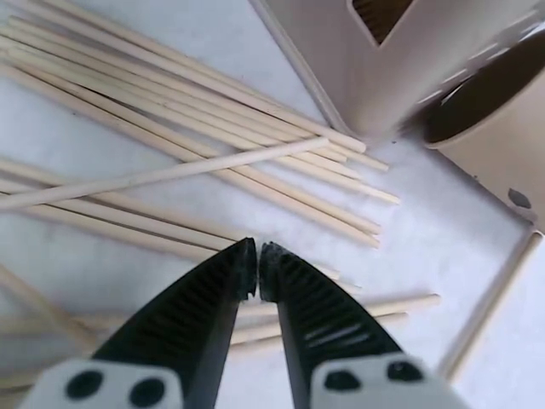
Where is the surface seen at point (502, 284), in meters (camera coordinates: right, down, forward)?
(0.117, 0.042, 0.202)

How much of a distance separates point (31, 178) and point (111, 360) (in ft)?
0.382

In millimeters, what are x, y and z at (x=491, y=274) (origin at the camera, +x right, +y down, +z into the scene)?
(111, 37, 202)

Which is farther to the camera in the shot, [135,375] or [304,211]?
[304,211]

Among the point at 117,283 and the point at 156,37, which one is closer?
the point at 117,283

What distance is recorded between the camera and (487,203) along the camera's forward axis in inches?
8.40

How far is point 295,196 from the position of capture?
18.7cm

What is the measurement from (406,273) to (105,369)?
0.497ft

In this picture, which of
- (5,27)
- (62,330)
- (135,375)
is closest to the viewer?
(135,375)

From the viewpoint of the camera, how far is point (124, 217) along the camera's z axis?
0.546 ft

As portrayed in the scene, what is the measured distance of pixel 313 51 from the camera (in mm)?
189

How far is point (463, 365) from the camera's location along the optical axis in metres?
0.184

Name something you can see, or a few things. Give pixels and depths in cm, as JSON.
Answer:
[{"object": "chopsticks", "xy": [197, 128], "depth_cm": 18.4}]

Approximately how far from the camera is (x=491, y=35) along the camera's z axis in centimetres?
12.4

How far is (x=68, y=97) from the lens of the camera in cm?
17.3

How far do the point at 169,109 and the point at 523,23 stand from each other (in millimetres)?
145

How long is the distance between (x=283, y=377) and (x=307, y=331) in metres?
0.085

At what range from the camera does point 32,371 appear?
0.478 feet
